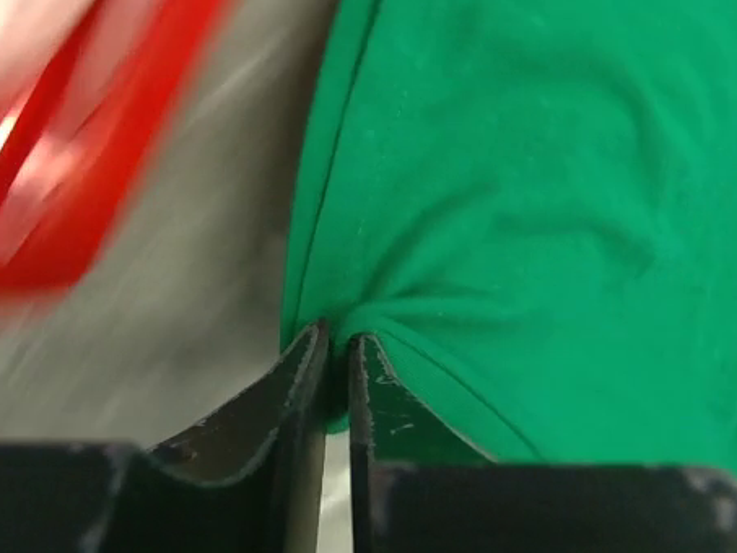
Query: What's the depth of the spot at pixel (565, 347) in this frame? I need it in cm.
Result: 33.0 cm.
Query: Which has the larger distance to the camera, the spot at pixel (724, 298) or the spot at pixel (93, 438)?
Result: The spot at pixel (724, 298).
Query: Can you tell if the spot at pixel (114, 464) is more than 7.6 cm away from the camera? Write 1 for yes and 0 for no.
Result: 0
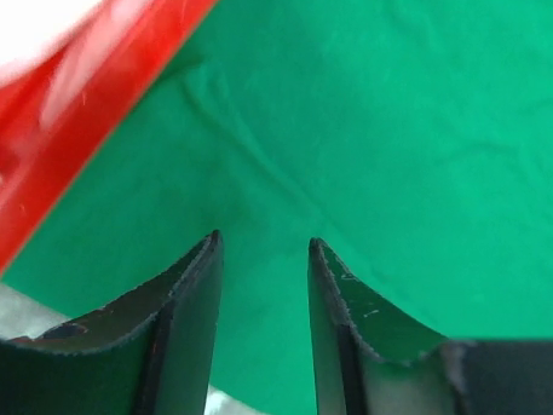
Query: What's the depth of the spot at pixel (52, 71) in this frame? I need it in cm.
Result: 18.0 cm.
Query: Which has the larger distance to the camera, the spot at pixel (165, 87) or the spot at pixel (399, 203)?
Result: The spot at pixel (399, 203).
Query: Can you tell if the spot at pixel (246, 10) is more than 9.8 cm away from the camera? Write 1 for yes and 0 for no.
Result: 1
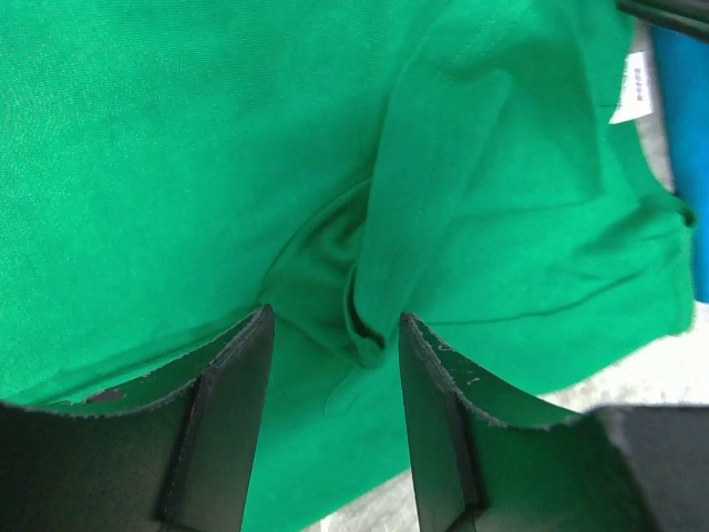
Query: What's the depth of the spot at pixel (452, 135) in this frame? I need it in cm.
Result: 17.7 cm.
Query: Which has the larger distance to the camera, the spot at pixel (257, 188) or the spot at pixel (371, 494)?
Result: The spot at pixel (371, 494).
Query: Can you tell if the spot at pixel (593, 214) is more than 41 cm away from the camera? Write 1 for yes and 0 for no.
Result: 0
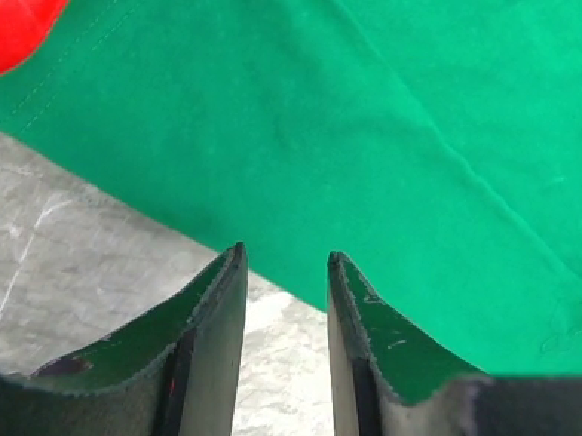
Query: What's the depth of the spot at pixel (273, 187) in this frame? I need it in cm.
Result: 24.8 cm.
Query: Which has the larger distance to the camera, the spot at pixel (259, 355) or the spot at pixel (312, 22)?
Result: The spot at pixel (259, 355).
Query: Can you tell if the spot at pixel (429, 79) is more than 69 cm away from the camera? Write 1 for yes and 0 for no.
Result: 0
